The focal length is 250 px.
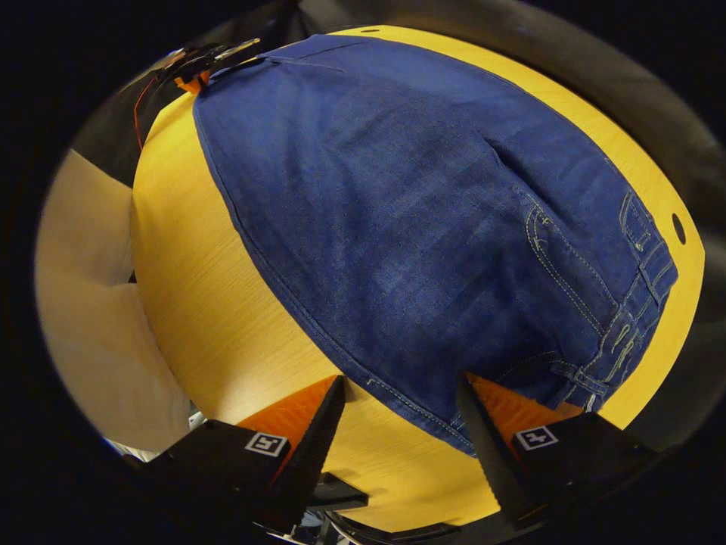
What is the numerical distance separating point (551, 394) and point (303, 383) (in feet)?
0.52

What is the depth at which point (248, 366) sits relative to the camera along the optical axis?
14.3 cm

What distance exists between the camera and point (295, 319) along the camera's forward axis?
0.453 ft

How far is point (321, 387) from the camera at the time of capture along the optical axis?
118 millimetres

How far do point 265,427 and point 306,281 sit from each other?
0.09 meters

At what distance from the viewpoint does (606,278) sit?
0.354 ft

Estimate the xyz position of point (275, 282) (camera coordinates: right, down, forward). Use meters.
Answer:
(-0.053, 0.007, 0.143)

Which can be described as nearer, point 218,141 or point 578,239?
point 578,239

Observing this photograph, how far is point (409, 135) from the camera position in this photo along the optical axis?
147mm

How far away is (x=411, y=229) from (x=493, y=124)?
0.437ft

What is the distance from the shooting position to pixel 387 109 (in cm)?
15.4

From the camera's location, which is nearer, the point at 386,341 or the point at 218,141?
the point at 386,341

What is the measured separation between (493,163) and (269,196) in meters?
0.15

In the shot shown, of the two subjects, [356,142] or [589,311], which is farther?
[356,142]

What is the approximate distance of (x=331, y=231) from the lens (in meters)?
0.14

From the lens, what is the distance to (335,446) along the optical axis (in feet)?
0.41

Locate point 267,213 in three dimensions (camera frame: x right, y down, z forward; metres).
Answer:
(-0.065, -0.044, 0.151)
